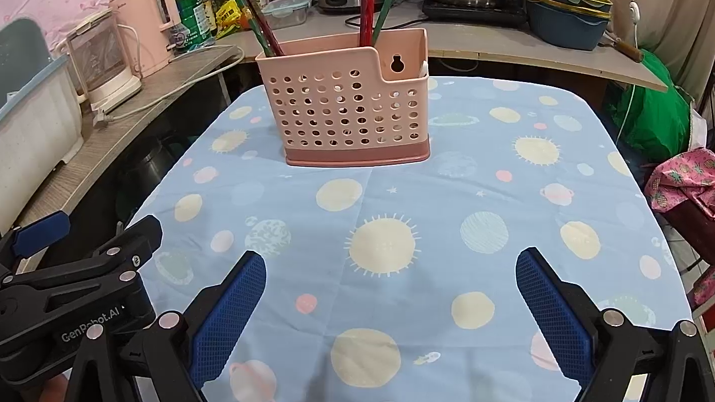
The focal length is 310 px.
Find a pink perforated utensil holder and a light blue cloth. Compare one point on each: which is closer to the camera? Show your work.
Pink perforated utensil holder: pixel (346, 103), depth ≈ 32.7 cm
Light blue cloth: pixel (449, 386), depth ≈ 18.2 cm
Depths: 18.2 < 32.7
Closer to the camera: light blue cloth
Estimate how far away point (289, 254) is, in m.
0.283
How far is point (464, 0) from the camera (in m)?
0.708
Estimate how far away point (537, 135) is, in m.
0.403
